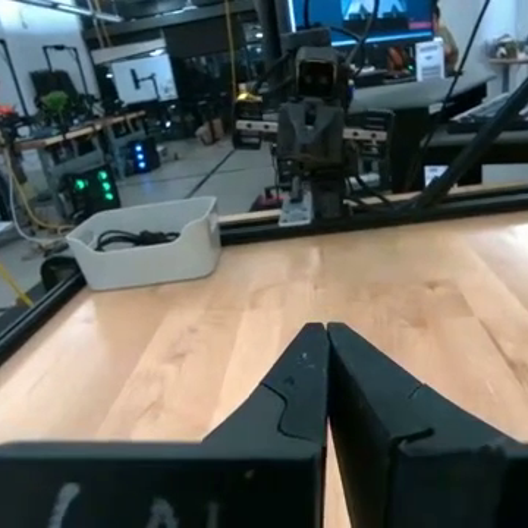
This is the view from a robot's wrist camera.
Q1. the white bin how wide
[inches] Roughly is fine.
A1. 8in

